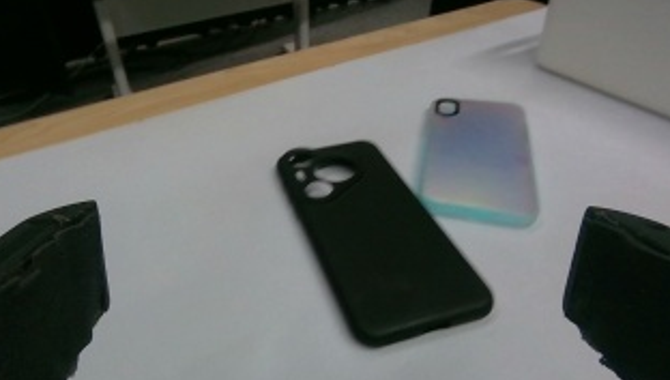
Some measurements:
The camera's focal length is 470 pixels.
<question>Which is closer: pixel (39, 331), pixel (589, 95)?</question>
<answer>Pixel (39, 331).</answer>
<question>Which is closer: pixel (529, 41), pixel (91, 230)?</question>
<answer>Pixel (91, 230).</answer>
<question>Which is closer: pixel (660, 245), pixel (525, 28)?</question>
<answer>Pixel (660, 245).</answer>
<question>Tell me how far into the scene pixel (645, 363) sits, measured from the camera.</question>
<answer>Roughly 77 millimeters.</answer>
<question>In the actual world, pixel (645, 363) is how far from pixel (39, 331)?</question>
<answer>Roughly 94 millimeters.</answer>
